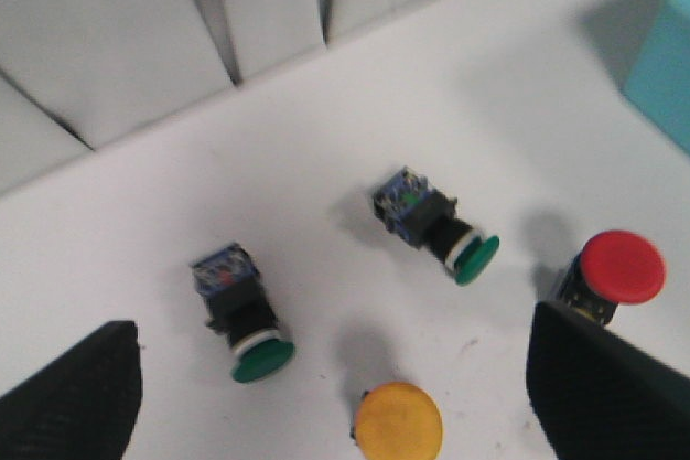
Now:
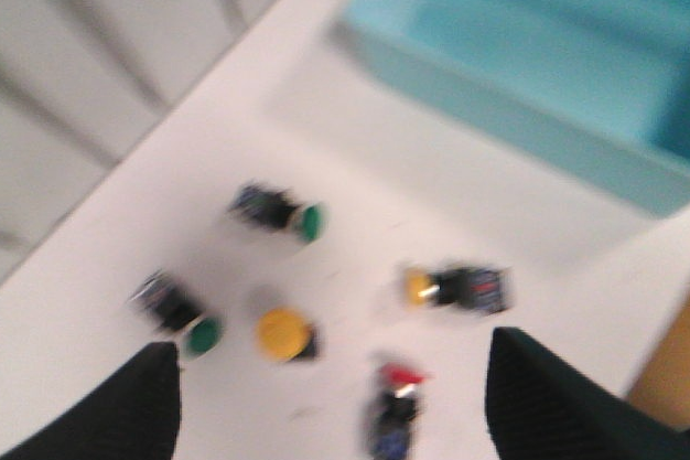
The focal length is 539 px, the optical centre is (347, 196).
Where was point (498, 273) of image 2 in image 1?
out of view
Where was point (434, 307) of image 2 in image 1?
hidden
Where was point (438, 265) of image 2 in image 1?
hidden
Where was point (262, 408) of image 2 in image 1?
out of view
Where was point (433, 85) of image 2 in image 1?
out of view
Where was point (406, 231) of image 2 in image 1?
hidden
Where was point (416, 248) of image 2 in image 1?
hidden
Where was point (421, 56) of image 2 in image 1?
out of view
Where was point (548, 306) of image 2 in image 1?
out of view
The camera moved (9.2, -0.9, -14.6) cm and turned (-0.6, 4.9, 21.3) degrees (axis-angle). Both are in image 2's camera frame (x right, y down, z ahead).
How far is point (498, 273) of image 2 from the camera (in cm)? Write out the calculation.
In image 1: out of view, so can't triangulate
Depth by eye: about 43.2 cm
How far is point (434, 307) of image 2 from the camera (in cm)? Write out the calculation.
In image 1: hidden, so can't triangulate
Depth by eye: about 45.4 cm
